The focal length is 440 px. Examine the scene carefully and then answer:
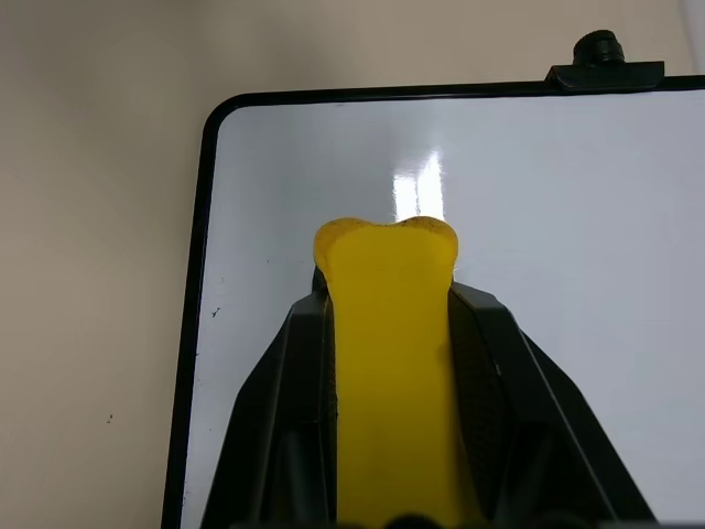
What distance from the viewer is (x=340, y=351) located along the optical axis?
8.4cm

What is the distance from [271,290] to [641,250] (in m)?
0.100

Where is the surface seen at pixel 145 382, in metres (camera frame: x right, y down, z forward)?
(-0.053, 0.031, 0.114)

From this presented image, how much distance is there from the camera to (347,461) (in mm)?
75

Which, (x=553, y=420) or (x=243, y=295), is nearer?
(x=553, y=420)

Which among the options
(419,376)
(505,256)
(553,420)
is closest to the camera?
(553,420)

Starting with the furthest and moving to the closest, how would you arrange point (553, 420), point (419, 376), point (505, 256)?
point (505, 256) → point (419, 376) → point (553, 420)

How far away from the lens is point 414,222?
99mm

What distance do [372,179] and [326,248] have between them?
38 millimetres

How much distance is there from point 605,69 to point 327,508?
0.461 ft

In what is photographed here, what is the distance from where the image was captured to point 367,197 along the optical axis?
124 mm

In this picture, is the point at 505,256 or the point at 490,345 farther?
the point at 505,256

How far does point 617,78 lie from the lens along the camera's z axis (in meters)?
0.129

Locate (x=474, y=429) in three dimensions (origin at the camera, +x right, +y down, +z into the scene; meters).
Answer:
(0.022, 0.028, 0.073)

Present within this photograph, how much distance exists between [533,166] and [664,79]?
5.2 centimetres

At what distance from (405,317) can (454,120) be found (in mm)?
71

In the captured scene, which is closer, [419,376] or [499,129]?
[419,376]

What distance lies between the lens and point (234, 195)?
12.5 cm

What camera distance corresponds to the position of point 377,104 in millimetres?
132

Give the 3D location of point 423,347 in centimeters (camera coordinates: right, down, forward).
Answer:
(1.5, 1.6, 8.6)

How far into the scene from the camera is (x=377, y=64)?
0.153 metres

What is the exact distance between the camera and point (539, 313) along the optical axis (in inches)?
4.38

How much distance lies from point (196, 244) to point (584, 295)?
105 millimetres
